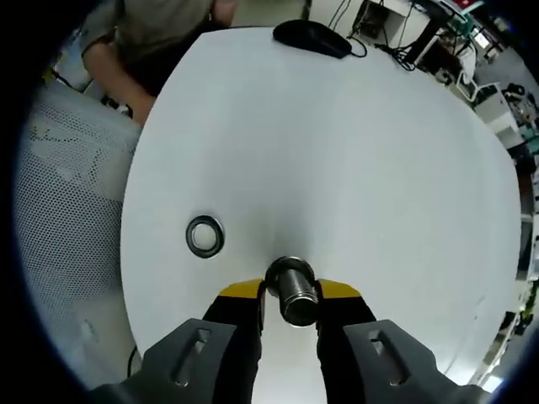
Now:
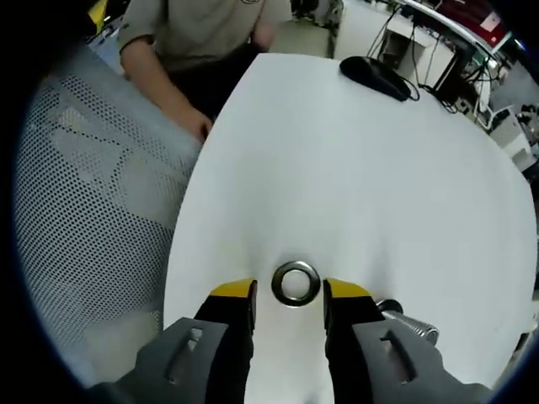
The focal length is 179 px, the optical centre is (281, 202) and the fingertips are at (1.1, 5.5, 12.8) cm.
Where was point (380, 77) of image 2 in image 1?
[315, 38]
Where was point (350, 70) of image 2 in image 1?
[284, 35]
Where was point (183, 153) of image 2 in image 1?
[128, 139]
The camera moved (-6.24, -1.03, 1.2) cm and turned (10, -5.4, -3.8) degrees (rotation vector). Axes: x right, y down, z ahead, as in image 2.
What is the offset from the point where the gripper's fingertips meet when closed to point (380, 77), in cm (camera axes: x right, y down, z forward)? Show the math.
Match in image 1: (315, 38)
Lens distortion: too large to triangulate
Estimated depth ≈ 17.3 cm
Right of the camera ≈ 13.6 cm
Down from the camera ≈ -17.3 cm
From the fingertips = (right, down, depth) - fingertips = (13.6, -17.3, 17.3) - (1.1, 5.5, 12.8) = (12.5, -22.8, 4.5) cm
Would the fingertips close on that exact spot? no
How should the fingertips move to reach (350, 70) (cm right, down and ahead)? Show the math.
Match in image 1: (284, 35)
Lens distortion: too large to triangulate
Estimated depth ≈ 18.9 cm
Right of the camera ≈ 9.9 cm
Down from the camera ≈ -19.0 cm
From the fingertips = (right, down, depth) - fingertips = (9.9, -19.0, 18.9) - (1.1, 5.5, 12.8) = (8.8, -24.5, 6.1) cm
Would the fingertips close on that exact spot? no
